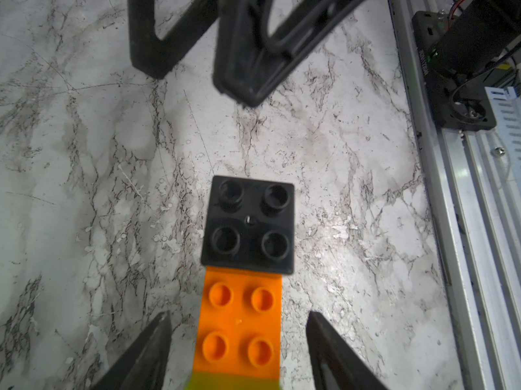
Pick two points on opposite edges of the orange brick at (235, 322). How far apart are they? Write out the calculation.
Physical span ≈ 2.9 cm
Opposite edges: (200, 318), (280, 327)
Apparent span = √((280 - 200)² + (327 - 318)²) = 81 px
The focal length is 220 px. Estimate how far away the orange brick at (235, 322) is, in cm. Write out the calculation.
Distance = focal length × physical span / apparent span = 220 × 2.9 / 81 = 7.9 cm
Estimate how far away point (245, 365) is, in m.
0.075
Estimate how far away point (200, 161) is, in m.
0.237
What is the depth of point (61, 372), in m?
0.167
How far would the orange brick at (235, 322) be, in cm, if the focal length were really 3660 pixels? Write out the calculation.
Distance = focal length × physical span / apparent span = 3660 × 2.9 / 81 = 131.0 cm
